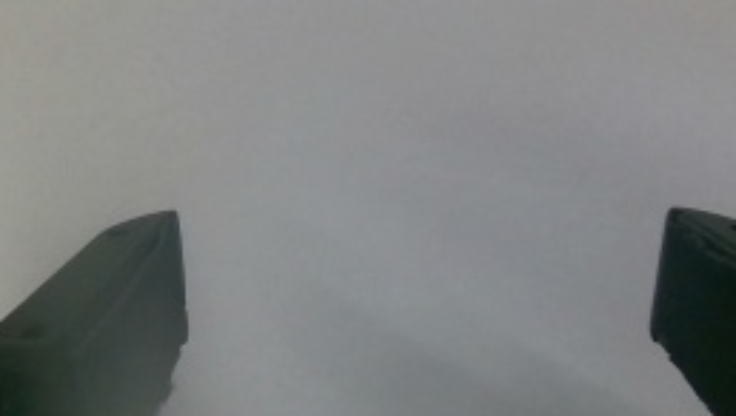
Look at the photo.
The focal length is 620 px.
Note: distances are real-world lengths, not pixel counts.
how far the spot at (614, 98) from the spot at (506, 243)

58 millimetres

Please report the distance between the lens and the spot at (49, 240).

167 millimetres

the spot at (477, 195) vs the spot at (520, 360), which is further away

the spot at (477, 195)

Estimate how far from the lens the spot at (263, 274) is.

153 millimetres

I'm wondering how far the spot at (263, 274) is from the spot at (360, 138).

49 millimetres

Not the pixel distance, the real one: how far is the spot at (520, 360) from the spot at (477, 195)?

45 millimetres

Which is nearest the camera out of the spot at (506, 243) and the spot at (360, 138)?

the spot at (506, 243)

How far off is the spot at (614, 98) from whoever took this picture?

173 millimetres

